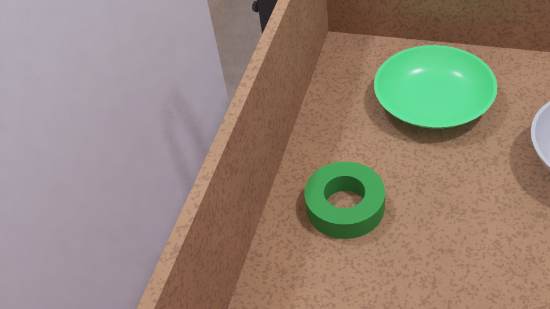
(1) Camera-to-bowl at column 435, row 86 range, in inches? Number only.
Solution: 24.4
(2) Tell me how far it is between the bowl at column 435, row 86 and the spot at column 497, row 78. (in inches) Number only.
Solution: 2.3
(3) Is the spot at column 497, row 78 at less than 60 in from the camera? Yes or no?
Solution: yes
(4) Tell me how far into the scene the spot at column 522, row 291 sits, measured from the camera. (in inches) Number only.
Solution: 19.0
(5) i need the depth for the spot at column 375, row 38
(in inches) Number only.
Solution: 26.8
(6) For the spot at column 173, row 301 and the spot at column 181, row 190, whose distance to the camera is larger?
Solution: spot at column 181, row 190
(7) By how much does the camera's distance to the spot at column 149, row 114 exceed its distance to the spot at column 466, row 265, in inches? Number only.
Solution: 24.9
